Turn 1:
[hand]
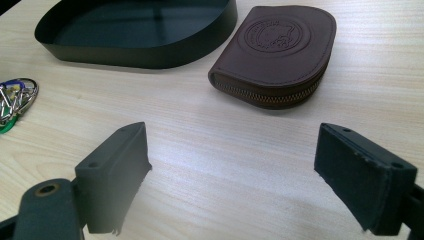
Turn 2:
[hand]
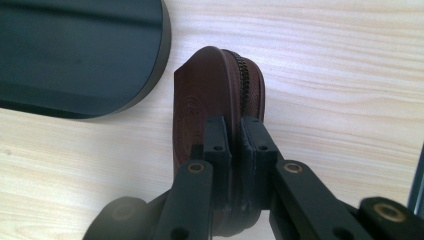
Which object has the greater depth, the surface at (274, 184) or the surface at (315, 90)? the surface at (315, 90)
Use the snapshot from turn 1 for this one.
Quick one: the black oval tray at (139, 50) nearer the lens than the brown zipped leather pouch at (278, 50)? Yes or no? no
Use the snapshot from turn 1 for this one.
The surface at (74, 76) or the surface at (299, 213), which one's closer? the surface at (299, 213)
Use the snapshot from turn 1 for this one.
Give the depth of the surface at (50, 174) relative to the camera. 19.1 cm
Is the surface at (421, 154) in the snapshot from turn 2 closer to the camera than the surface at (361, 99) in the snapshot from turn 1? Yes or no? no
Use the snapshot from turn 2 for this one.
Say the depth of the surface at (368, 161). 20.5 cm
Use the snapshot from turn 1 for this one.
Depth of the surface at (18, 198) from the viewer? 18.5 cm
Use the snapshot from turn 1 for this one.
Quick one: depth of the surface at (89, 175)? 6.3 cm
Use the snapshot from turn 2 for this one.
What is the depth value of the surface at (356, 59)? 19.5 cm
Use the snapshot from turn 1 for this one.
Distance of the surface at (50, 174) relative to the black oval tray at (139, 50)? 14.1 cm
